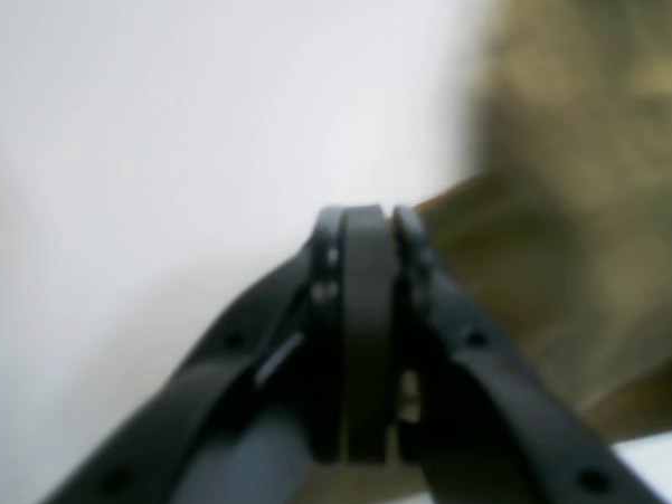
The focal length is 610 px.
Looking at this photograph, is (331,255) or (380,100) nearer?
(331,255)

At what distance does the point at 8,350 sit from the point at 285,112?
105 mm

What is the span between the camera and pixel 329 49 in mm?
191

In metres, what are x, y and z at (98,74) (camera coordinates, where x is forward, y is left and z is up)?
(0.188, 0.071, 0.053)

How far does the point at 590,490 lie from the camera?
6.0 centimetres

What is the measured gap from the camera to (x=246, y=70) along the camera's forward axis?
0.19m

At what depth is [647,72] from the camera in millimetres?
208

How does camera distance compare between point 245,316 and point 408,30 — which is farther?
point 408,30

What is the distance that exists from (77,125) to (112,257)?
1.62 inches

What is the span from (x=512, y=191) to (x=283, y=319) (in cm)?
11.8

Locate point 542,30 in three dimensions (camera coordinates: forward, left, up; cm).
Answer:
(20.1, -6.8, 7.3)

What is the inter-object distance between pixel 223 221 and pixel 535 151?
3.88 inches

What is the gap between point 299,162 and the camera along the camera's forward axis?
7.26 inches

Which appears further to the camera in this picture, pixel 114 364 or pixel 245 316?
pixel 114 364

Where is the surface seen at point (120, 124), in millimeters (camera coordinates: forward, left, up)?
(185, 64, 38)

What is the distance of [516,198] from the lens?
0.605 feet

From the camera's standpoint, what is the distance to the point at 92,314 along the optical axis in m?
0.18

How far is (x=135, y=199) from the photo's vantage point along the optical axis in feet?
0.60

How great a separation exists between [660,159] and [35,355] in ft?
0.67

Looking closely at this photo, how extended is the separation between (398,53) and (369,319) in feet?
0.40

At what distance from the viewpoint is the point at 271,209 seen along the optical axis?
18.2 cm
